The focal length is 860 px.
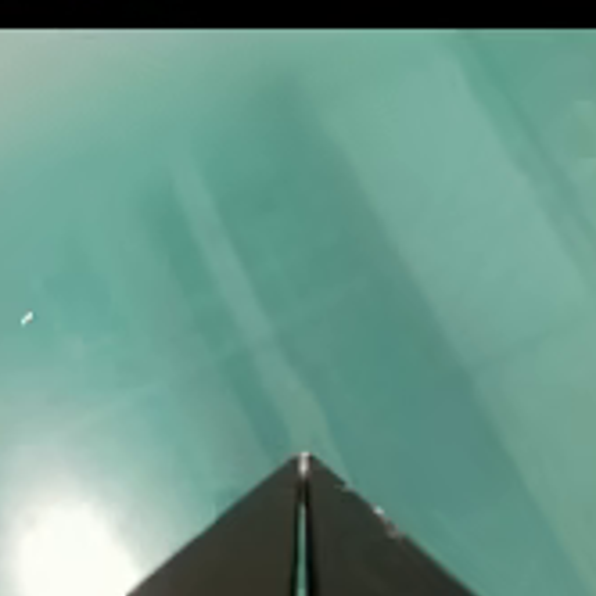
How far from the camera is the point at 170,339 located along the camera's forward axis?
464 mm

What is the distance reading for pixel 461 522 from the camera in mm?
443

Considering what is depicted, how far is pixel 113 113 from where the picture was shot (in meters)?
0.500

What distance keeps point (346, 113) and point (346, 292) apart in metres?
0.109

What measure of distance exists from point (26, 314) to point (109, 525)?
122 mm

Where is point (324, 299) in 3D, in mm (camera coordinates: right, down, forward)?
(15, 1, 475)

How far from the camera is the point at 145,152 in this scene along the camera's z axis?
0.494 meters

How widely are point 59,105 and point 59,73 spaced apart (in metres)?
0.020

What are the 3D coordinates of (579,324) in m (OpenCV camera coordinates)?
(0.156, 0.015, 0.476)

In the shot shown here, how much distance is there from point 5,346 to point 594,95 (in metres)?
0.366

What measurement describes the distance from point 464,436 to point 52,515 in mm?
218

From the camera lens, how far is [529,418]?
46.0 cm

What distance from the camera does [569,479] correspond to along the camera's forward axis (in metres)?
0.452

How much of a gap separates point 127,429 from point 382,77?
0.823ft

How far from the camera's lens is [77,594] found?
42.5 cm

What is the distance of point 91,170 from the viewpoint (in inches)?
19.25

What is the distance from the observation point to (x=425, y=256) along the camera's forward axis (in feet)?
1.586

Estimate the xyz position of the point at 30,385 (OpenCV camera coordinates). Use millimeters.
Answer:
(-140, 46, 453)
